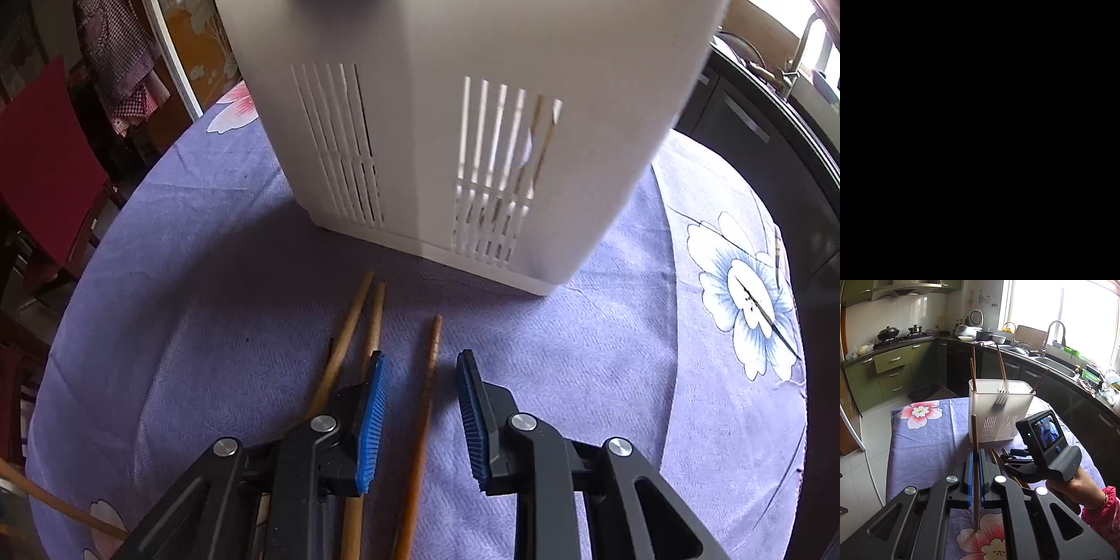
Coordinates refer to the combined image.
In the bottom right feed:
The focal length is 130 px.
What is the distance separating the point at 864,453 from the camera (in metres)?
0.947

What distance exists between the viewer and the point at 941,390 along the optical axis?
1.923m

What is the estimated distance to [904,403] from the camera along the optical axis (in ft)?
5.324

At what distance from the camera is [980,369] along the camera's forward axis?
1235 millimetres

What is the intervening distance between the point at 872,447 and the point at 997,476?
1506mm

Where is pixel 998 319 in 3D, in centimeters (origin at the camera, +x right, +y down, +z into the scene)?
(25.0, -131.3, 136.8)

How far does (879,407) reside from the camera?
4.791 ft

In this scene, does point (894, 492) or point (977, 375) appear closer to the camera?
point (894, 492)

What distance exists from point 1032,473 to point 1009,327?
1.842 m

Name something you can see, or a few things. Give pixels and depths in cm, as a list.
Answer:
- white holder [998,418]: 30.6 cm

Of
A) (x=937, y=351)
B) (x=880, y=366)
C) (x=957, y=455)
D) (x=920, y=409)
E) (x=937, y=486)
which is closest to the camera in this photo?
(x=937, y=486)

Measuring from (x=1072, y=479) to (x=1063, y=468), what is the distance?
4.0 centimetres

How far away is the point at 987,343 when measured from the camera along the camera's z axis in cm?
113.1

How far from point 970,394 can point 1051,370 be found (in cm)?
77.4

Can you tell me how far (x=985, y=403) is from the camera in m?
0.268

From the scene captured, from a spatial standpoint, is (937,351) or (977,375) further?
(937,351)

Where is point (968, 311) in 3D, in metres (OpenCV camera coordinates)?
(-0.167, -1.705, 1.561)

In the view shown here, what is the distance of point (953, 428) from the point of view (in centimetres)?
39.3
